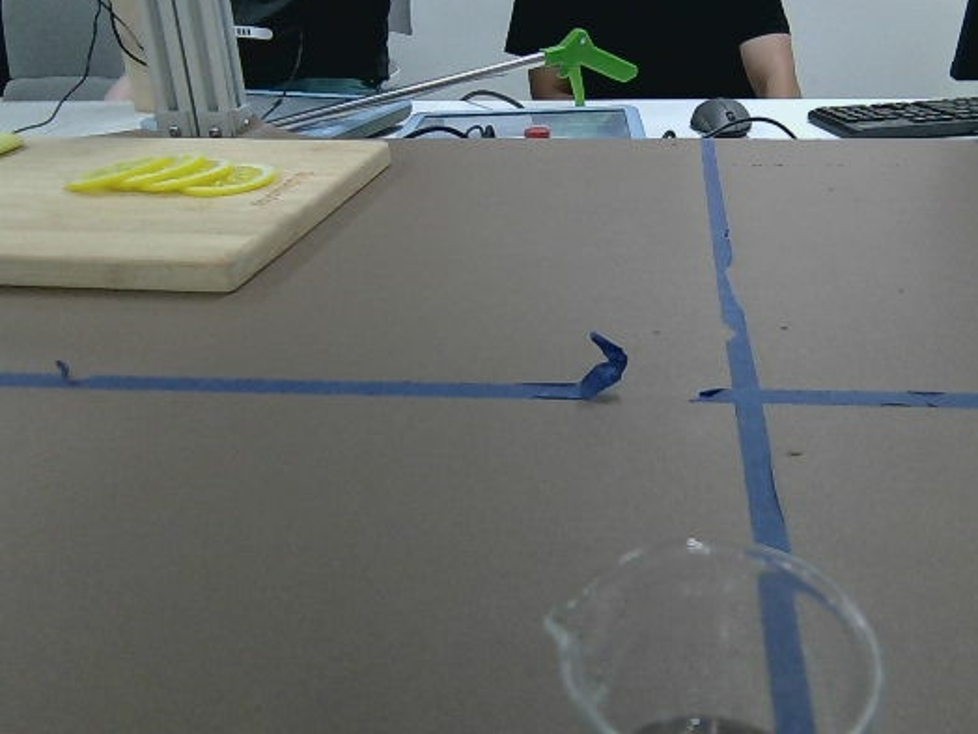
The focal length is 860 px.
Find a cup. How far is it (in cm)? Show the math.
Location: (698, 635)
Edges: (551, 635), (872, 635)
Size in the image = 872 − 551 = 321 px
True size ≈ 8.0 cm
Distance = focal length × true size / size in the image = 860 × 8.0 / 321 = 21.4 cm
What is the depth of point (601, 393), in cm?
32.6
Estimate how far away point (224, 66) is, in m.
0.663
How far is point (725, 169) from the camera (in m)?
0.609
